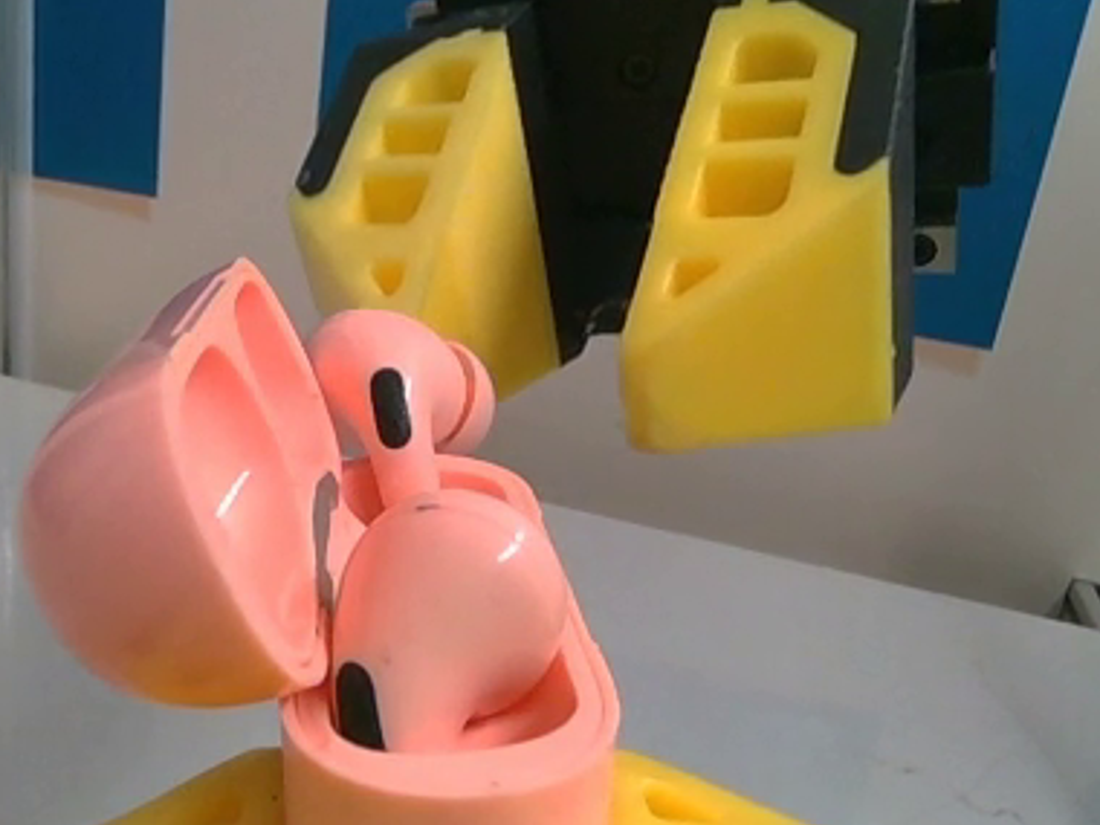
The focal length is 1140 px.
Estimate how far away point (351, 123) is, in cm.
16.7
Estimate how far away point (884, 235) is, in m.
0.127
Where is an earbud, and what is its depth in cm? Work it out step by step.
Location: (450, 618)
Opposite edges: (334, 620), (563, 620)
Size in the image = 563 - 334 = 229 px
True size ≈ 1.5 cm
Depth = focal length * true size / size in the image = 1140 * 1.5 / 229 = 7.5 cm
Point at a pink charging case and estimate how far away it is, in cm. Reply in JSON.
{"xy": [192, 505], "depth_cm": 6.4}
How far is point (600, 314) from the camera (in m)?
0.208
